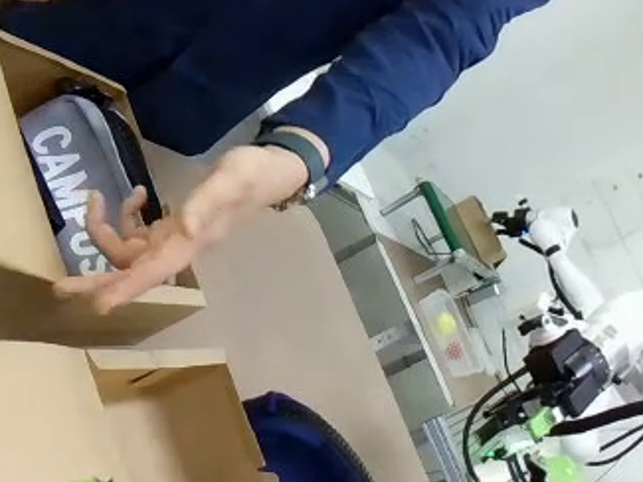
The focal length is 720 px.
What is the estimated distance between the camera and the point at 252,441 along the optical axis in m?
0.588

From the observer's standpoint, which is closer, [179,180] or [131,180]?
[131,180]

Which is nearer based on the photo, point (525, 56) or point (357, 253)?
point (357, 253)

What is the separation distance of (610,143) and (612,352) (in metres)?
2.893

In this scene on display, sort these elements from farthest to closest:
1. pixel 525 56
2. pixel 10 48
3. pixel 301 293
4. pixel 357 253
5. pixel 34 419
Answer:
pixel 525 56, pixel 357 253, pixel 301 293, pixel 10 48, pixel 34 419

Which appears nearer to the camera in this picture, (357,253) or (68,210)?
(68,210)

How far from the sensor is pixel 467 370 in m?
2.202

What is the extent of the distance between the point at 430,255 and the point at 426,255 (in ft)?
0.074

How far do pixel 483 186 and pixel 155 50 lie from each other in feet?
9.727

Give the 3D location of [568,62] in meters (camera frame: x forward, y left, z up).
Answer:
(3.586, -1.309, 0.962)

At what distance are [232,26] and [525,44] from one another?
285.4cm

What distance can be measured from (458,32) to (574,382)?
414 mm

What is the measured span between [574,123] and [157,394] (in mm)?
3325

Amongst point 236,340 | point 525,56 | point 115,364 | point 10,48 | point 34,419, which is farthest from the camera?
point 525,56

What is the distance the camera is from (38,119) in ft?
1.952

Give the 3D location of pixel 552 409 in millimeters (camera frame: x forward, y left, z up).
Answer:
(801, -275, -195)

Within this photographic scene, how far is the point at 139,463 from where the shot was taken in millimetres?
560

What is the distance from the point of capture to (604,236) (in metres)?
3.356

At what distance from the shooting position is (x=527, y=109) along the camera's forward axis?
141.98 inches

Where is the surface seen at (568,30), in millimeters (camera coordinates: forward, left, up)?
(3339, -1229, 1061)

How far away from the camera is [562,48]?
11.387 ft

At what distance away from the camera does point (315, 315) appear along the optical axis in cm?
109.1

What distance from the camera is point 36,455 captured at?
1.118ft
